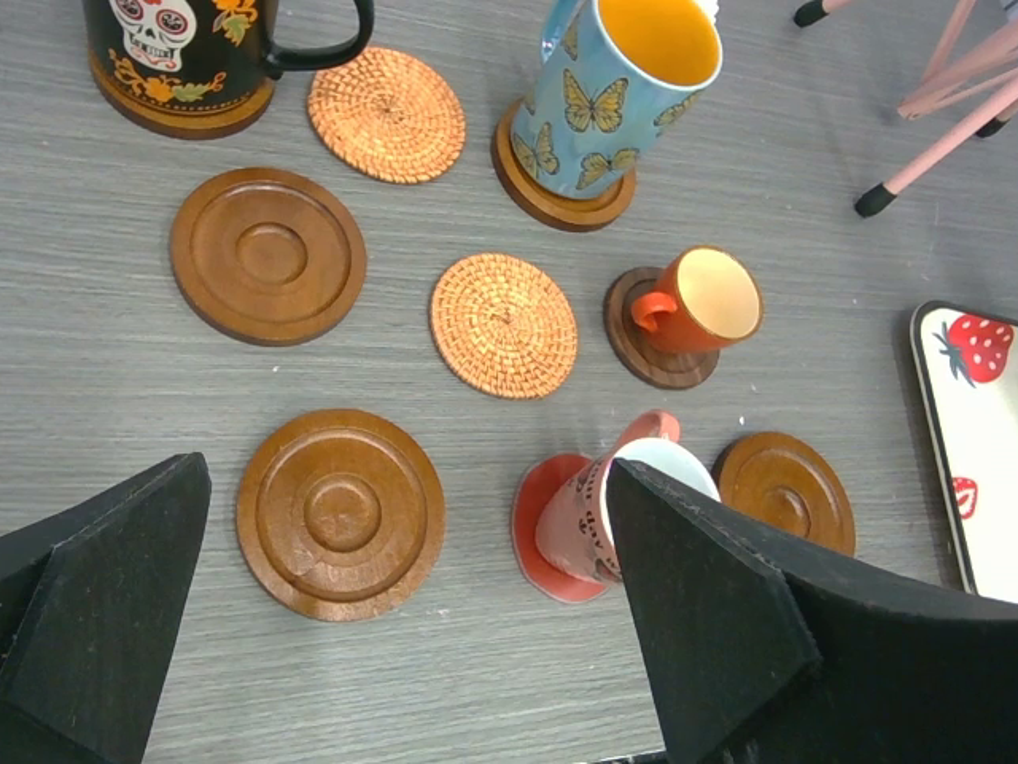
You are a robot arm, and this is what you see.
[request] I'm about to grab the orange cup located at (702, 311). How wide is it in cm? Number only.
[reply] 7.1
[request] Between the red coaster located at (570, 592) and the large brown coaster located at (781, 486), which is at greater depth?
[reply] large brown coaster
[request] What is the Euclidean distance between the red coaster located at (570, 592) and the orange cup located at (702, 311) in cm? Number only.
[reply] 18.2
